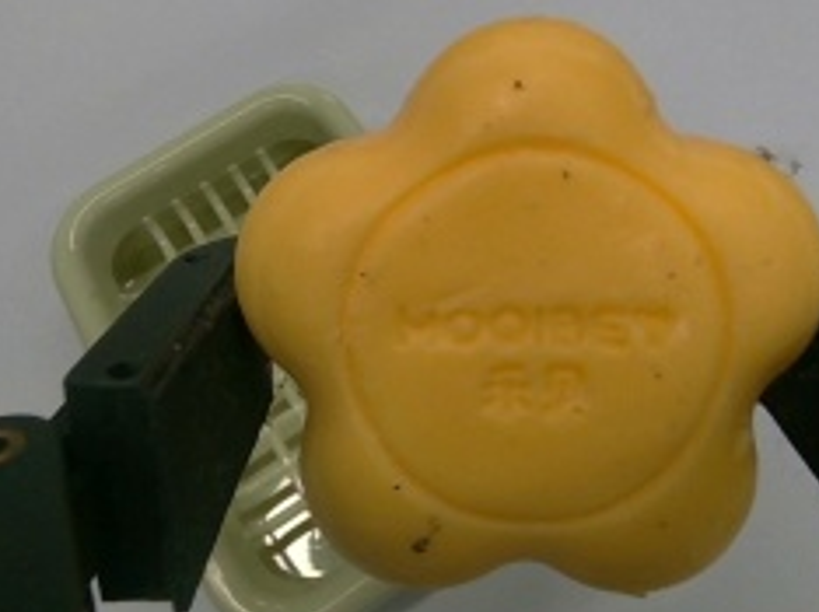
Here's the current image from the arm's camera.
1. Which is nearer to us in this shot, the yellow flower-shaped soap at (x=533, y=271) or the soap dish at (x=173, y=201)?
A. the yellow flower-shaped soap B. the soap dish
A
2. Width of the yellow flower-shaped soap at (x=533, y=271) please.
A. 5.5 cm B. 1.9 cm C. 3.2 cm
A
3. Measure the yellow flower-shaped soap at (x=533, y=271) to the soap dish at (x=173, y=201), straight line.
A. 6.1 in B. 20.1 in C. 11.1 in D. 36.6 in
A
